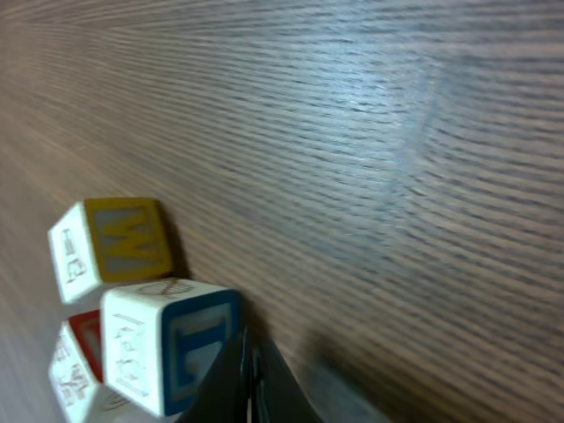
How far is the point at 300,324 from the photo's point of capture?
0.347ft

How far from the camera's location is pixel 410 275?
0.087m

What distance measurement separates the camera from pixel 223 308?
11.0cm

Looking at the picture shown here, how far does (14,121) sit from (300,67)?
23.4 centimetres

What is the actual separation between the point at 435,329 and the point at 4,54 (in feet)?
1.032

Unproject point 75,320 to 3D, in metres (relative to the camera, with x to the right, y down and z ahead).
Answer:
(-0.074, 0.039, 0.130)

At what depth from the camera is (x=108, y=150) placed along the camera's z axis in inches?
6.51

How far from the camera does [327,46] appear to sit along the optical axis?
0.097 meters

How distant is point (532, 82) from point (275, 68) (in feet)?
0.201

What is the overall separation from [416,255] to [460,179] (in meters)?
0.018

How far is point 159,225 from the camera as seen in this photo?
13.7 centimetres

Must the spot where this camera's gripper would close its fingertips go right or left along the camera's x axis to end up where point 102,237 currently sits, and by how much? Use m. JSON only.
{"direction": "left", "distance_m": 0.050}

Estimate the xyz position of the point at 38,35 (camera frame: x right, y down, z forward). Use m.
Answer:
(-0.144, -0.104, 0.211)

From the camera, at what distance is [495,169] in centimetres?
7.7

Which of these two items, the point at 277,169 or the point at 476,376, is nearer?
the point at 476,376

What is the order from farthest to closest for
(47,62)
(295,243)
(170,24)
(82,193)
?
(47,62)
(82,193)
(170,24)
(295,243)

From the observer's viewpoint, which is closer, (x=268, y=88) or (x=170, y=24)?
(x=268, y=88)

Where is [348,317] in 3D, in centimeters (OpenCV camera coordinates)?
(1.6, 2.6, 9.7)

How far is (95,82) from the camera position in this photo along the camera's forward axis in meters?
0.171

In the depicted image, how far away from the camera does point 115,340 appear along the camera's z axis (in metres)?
0.108

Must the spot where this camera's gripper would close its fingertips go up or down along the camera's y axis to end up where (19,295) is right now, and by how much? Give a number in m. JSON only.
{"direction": "down", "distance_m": 0.024}

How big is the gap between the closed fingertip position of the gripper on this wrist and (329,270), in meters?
0.028

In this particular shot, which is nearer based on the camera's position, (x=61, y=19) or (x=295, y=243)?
(x=295, y=243)

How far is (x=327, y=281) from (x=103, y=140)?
0.126 m

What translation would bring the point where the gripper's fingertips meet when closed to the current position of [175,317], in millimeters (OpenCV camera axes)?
(-20, -6, 4)

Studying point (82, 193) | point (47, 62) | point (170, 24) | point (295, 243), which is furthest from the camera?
point (47, 62)
